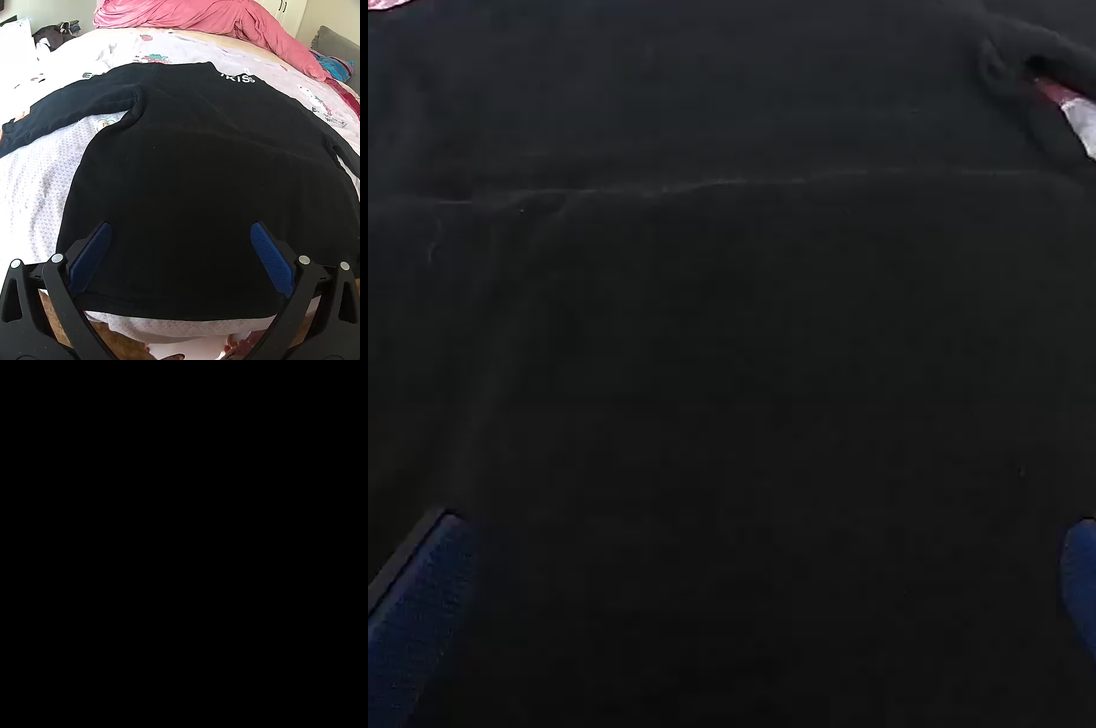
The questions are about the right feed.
[request] Is point column 439, row 304 further back in the scene than point column 421, row 549? Answer yes or no.
[reply] yes
[request] Is point column 1030, row 365 further back in the scene than point column 626, row 40? Answer yes or no.
[reply] no
[request] Is point column 369, row 462 further back in the scene than point column 889, row 554? Answer yes or no.
[reply] yes
[request] Less than 40 centimeters between the lens and point column 594, row 390? Answer yes or no.
[reply] yes
[request] How far are point column 1030, row 365 and point column 369, row 462 from each other in cm? Digits only.
[reply] 17.8
